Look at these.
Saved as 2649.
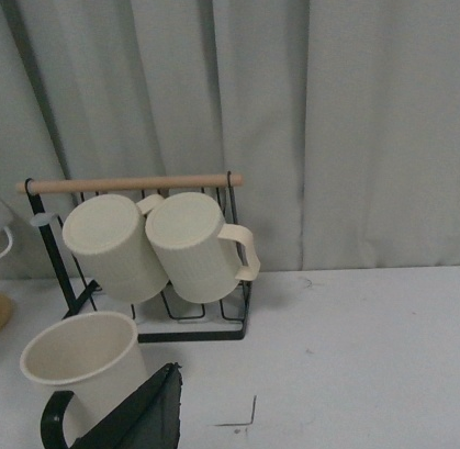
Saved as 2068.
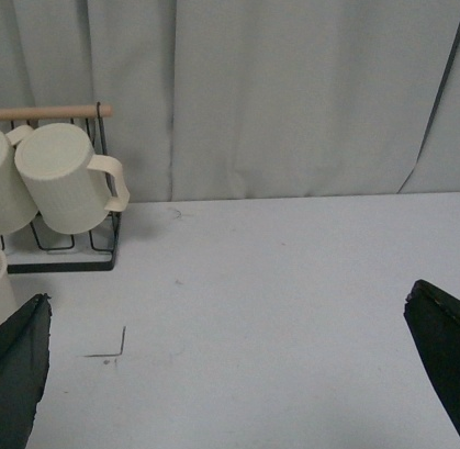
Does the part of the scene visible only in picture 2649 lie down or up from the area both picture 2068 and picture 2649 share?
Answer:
Up.
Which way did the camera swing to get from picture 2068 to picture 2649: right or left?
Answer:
Left.
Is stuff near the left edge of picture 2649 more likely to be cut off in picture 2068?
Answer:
Yes.
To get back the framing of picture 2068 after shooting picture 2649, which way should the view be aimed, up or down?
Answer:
Down.
